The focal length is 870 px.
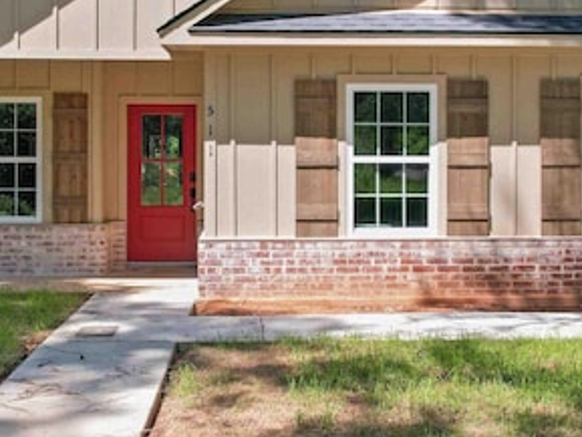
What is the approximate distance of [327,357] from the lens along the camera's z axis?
7339 mm

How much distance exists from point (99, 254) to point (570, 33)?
6.78 meters

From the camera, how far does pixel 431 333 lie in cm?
836

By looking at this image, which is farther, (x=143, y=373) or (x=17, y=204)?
(x=17, y=204)

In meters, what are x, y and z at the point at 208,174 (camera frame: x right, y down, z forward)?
(-0.92, -0.50, 9.64)

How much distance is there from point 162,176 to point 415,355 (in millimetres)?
6407

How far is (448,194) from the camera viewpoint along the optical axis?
970cm

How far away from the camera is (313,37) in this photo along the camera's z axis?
9.12 m

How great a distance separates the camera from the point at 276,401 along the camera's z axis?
20.1ft

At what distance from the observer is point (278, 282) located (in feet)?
32.1

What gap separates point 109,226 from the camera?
40.6ft

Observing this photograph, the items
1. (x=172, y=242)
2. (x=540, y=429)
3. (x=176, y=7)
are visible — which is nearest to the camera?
(x=540, y=429)

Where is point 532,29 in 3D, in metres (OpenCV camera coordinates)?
(2.58, -2.02, 9.17)

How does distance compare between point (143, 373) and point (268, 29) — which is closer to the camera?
point (143, 373)

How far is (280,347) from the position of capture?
25.4 ft

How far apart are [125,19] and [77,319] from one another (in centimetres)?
389

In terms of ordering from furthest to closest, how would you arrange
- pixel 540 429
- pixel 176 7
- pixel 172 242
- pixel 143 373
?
pixel 172 242 > pixel 176 7 > pixel 143 373 > pixel 540 429

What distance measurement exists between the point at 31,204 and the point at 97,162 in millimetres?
1066

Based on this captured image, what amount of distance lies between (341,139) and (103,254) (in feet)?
13.9

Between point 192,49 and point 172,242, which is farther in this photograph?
point 172,242

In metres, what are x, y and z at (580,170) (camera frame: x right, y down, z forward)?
(3.26, -0.55, 9.78)

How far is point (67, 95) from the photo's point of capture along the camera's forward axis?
11.8 metres

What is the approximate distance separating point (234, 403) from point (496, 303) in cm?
456
